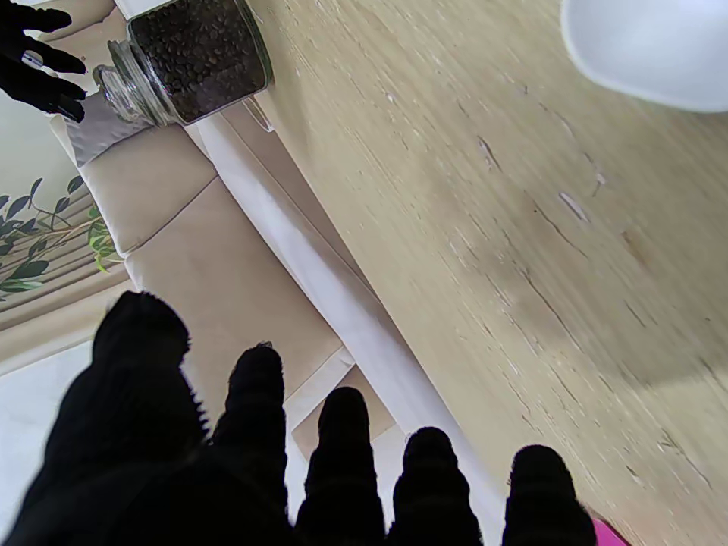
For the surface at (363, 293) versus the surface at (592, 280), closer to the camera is the surface at (592, 280).
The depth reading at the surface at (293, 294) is 61.2 centimetres.
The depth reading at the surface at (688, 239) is 13.1 centimetres.
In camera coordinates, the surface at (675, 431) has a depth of 17.9 centimetres.
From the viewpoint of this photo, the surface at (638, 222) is 14.5 centimetres away.
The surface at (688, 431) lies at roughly 17.1 centimetres from the camera.
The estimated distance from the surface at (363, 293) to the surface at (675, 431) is 45.3 centimetres.
